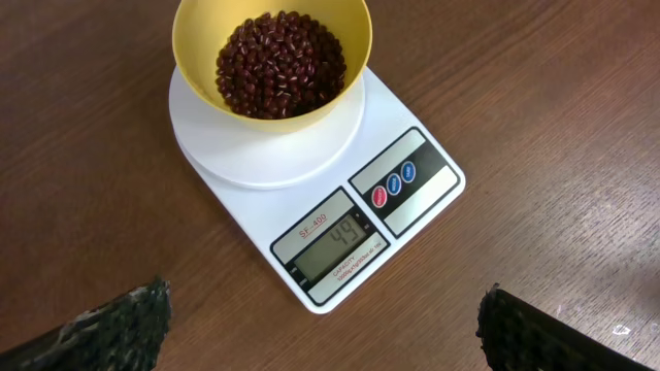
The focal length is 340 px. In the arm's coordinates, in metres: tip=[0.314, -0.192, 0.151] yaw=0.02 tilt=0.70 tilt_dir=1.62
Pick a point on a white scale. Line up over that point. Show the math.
White scale: pixel (258, 155)
Spot straight below the gripper: (332, 284)
Gap right in the picture ≈ -0.052 m
Gap up in the picture ≈ 0.087 m
Picture right, in the arm's axes = (cos(yaw), sin(yaw)) = (cos(0.02), sin(0.02)) = (1.000, 0.020)
Picture up, in the arm's axes = (-sin(yaw), cos(yaw)) = (-0.020, 1.000)
Move = gap right × picture right + gap up × picture up = -0.052 × (1.000, 0.020) + 0.087 × (-0.020, 1.000) = (-0.054, 0.086) m
Goal = tip + move = (0.314, -0.192) + (-0.054, 0.086) = (0.260, -0.106) m
Distance to move = √((-0.054)² + 0.086²) = 0.102 m
Already lined up (within 0.02 m)? 0.102 ≥ 0.02, so no
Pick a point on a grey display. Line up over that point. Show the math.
Grey display: pixel (340, 242)
Spot straight below the gripper: (332, 284)
Gap right in the picture ≈ 0.006 m
Gap up in the picture ≈ 0.029 m
Picture right, in the arm's axes = (cos(yaw), sin(yaw)) = (cos(0.02), sin(0.02)) = (1.000, 0.020)
Picture up, in the arm's axes = (-sin(yaw), cos(yaw)) = (-0.020, 1.000)
Move = gap right × picture right + gap up × picture up = 0.006 × (1.000, 0.020) + 0.029 × (-0.020, 1.000) = (0.005, 0.029) m
Goal = tip + move = (0.314, -0.192) + (0.005, 0.029) = (0.319, -0.163) m
Distance to move = √(0.005² + 0.029²) = 0.029 m
Already lined up (within 0.02 m)? 0.029 ≥ 0.02, so no
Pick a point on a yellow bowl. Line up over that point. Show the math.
Yellow bowl: pixel (351, 41)
Spot straight below the gripper: (332, 284)
Gap right in the picture ≈ 0.011 m
Gap up in the picture ≈ 0.160 m
Picture right, in the arm's axes = (cos(yaw), sin(yaw)) = (cos(0.02), sin(0.02)) = (1.000, 0.020)
Picture up, in the arm's axes = (-sin(yaw), cos(yaw)) = (-0.020, 1.000)
Move = gap right × picture right + gap up × picture up = 0.011 × (1.000, 0.020) + 0.160 × (-0.020, 1.000) = (0.008, 0.160) m
Goal = tip + move = (0.314, -0.192) + (0.008, 0.160) = (0.322, -0.032) m
Distance to move = √(0.008² + 0.160²) = 0.160 m
Already lined up (within 0.02 m)? 0.160 ≥ 0.02, so no
